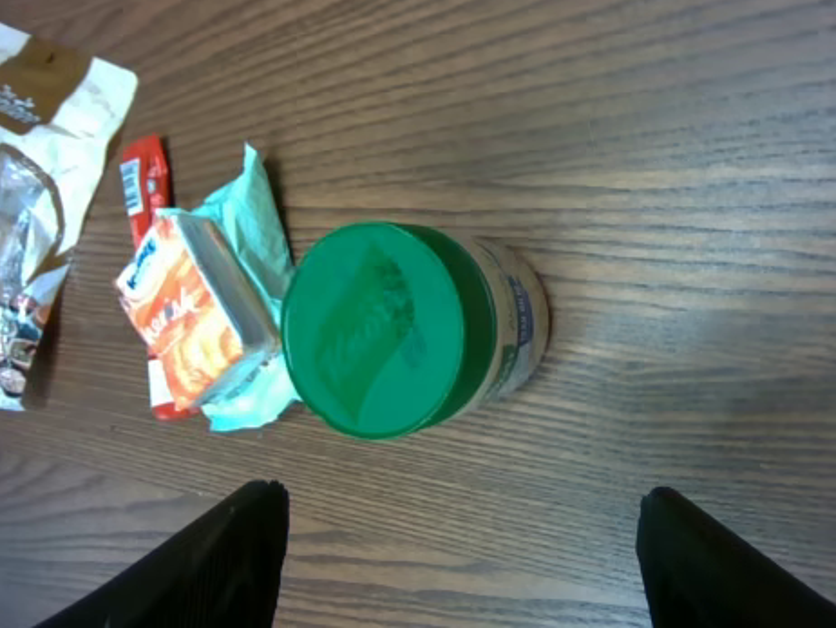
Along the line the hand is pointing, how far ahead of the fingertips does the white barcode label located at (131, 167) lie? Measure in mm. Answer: 260mm
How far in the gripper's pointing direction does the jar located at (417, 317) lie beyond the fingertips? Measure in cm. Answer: 7.9cm
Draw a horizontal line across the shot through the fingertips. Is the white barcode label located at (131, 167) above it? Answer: yes
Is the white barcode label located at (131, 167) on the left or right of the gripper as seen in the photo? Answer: left
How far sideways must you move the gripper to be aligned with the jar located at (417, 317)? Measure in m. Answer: left: 0.014m
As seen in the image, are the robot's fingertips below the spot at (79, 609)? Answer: no
